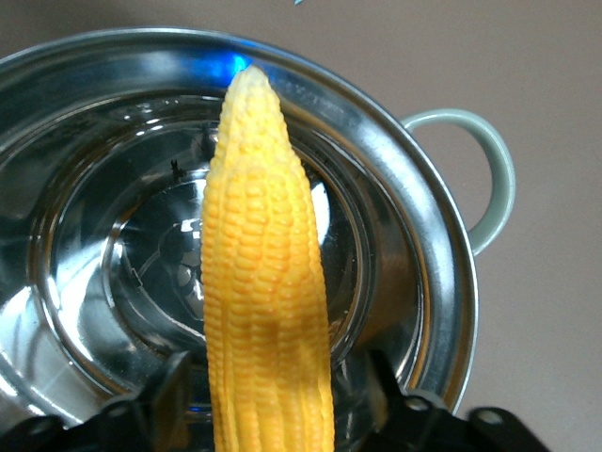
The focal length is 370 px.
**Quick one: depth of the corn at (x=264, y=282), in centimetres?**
13.8

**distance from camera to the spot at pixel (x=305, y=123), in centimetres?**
14.1

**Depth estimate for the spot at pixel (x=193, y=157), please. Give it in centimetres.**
21.8

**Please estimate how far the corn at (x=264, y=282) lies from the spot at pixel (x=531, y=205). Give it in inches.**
10.5

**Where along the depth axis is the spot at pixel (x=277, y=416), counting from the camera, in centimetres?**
14.6

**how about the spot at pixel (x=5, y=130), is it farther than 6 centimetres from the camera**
Yes

